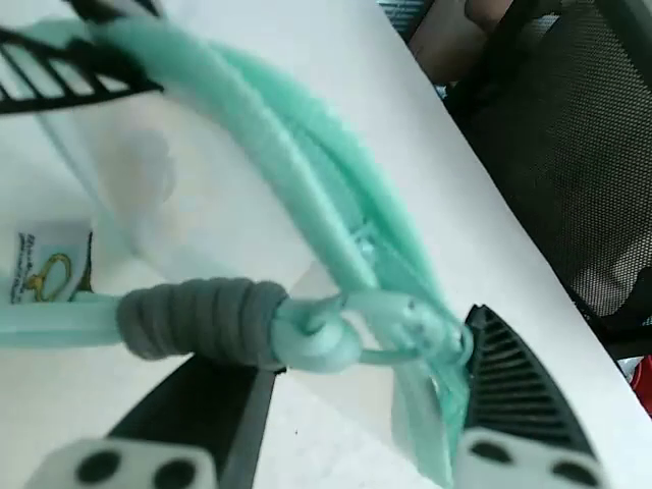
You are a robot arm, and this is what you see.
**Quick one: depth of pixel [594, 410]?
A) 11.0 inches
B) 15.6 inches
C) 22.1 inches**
B

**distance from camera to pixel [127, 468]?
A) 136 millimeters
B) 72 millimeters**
B

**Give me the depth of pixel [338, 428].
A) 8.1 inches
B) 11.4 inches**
B

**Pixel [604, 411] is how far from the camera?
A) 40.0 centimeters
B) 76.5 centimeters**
A

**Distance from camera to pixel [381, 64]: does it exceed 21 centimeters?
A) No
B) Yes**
B

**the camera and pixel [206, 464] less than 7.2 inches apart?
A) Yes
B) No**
A

